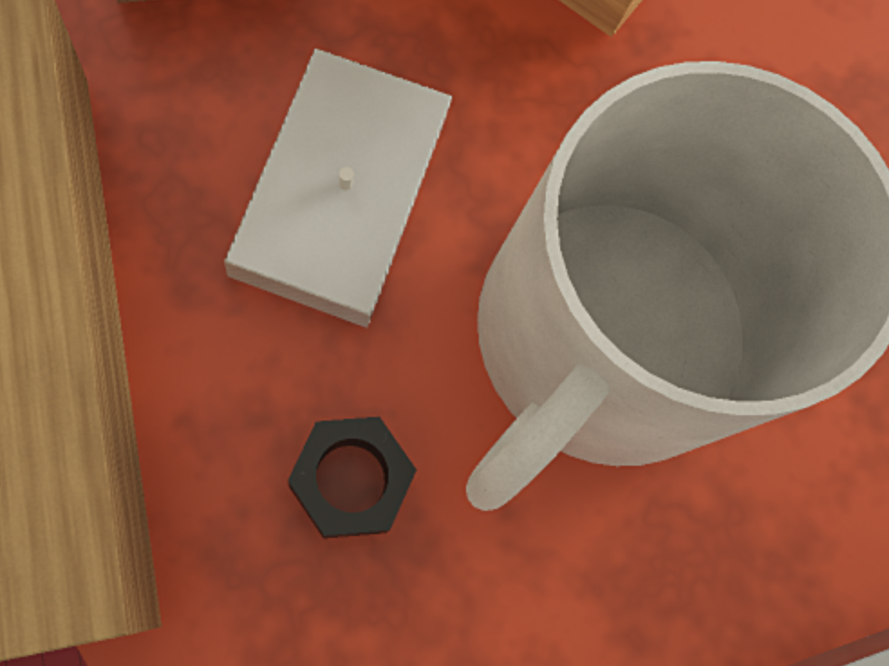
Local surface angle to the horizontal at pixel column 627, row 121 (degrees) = 90
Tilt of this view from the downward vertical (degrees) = 15
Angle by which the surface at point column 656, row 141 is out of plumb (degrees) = 0
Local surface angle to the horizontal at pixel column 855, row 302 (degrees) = 90
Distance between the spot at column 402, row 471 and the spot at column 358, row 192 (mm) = 86
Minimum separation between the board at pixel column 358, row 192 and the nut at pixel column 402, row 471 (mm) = 30
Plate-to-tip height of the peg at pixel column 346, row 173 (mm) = 8
